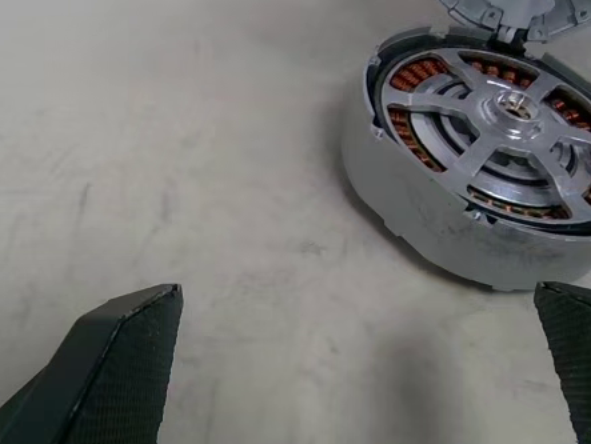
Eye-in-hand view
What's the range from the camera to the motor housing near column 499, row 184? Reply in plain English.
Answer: Around 147 millimeters.
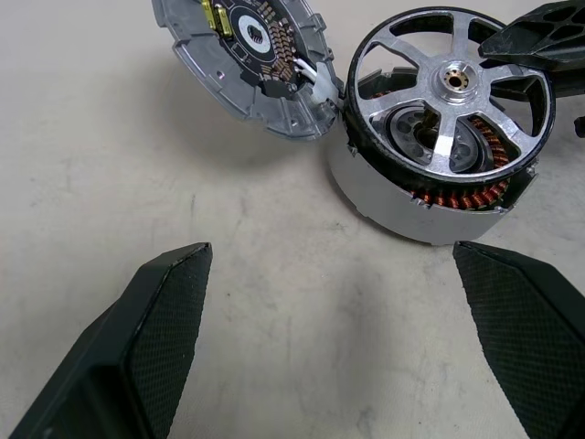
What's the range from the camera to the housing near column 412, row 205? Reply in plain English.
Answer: Around 135 millimeters.
